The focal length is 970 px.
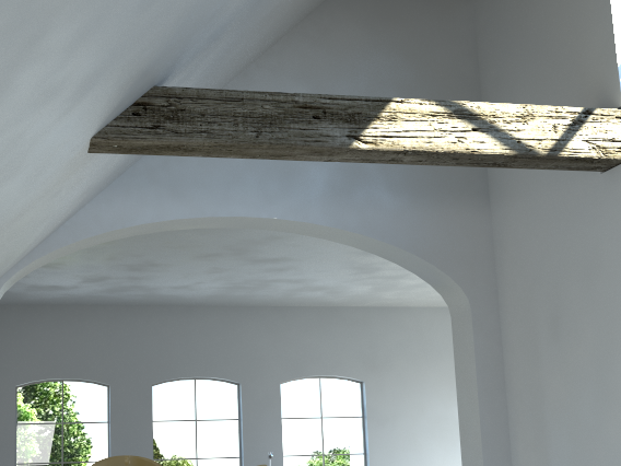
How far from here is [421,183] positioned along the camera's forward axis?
5545 mm

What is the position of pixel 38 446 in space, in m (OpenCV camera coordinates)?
(-2.75, 2.17, 9.56)

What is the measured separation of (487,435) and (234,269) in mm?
3546

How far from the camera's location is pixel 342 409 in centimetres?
1059

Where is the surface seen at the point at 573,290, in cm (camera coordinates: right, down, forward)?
(126, 28, 481)

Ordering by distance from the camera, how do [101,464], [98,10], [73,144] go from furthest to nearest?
[101,464]
[73,144]
[98,10]

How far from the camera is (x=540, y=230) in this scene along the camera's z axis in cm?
511

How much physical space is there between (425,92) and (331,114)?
5.64 feet

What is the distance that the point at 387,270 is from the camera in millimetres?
8756

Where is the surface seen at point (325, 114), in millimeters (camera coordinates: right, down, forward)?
(58, -492, 4075)

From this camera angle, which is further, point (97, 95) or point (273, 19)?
point (273, 19)

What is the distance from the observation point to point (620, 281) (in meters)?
4.45

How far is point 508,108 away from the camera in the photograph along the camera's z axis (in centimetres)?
433

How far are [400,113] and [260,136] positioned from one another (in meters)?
0.63

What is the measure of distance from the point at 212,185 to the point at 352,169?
2.64 ft

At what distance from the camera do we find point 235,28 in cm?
424

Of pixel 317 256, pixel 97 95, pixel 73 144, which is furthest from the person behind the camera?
pixel 317 256

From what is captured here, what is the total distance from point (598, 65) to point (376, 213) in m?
1.40

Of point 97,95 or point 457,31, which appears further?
point 457,31

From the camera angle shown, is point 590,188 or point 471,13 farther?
point 471,13

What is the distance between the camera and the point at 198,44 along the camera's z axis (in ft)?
12.8

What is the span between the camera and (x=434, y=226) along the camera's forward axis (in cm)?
550

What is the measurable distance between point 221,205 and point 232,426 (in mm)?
5493
